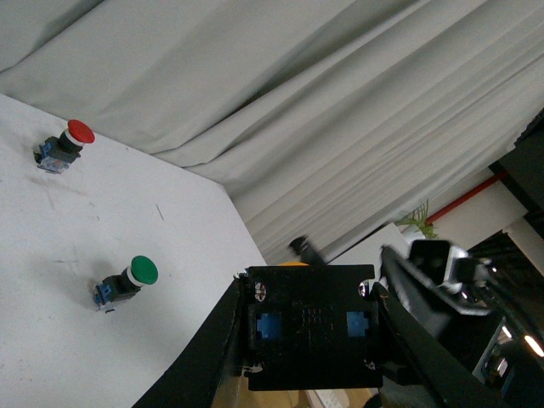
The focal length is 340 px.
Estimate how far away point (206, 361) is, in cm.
6.7
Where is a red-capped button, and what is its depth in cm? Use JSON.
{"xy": [78, 129], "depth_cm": 44.6}
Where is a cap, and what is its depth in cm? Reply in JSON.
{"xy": [144, 269], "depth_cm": 39.8}
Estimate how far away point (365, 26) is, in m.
0.686
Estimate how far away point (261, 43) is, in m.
0.586
